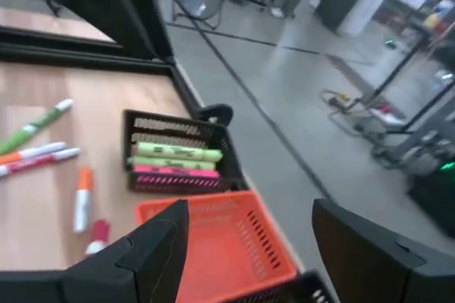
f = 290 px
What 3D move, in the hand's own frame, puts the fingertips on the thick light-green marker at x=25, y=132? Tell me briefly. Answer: It's 25.5 centimeters left, 3.6 centimeters down and 24.2 centimeters forward.
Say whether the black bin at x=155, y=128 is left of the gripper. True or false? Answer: True
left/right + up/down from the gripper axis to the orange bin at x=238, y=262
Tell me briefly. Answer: Move 0.8 centimeters right and 18.3 centimeters down.
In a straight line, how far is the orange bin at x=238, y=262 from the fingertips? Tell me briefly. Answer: approx 25.9 centimeters
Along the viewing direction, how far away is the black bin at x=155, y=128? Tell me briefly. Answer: About 40.9 centimeters.
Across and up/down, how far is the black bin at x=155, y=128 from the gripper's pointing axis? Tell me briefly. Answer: Go 10.9 centimeters left and 4.6 centimeters down.
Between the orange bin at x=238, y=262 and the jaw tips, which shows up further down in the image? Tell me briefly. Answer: The orange bin at x=238, y=262 is further down in the image.
